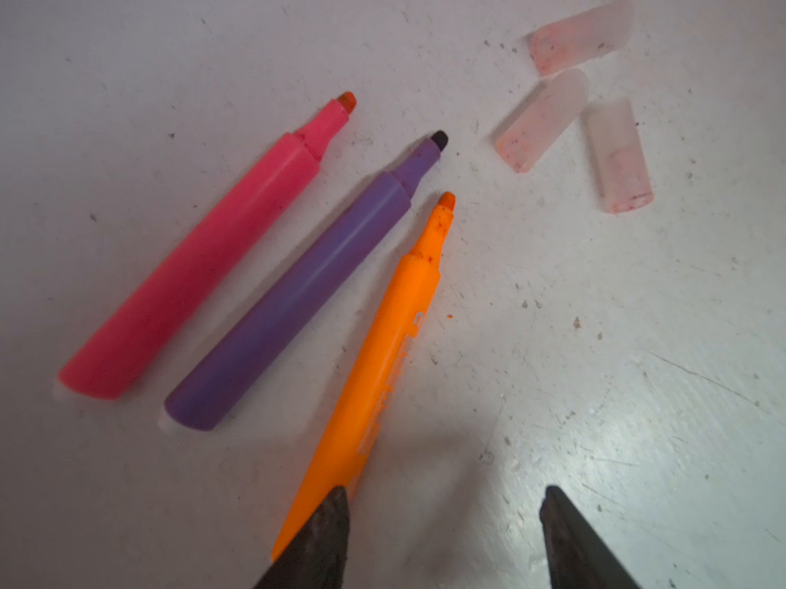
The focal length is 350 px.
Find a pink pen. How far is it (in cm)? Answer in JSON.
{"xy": [132, 337], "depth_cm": 10.3}
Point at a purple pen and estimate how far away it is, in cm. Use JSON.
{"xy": [223, 377], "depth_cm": 10.3}
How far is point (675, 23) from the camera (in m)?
0.15
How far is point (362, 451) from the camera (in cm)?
10.7
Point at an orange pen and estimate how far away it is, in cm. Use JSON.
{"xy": [352, 427], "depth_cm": 10.5}
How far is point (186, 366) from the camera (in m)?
0.11
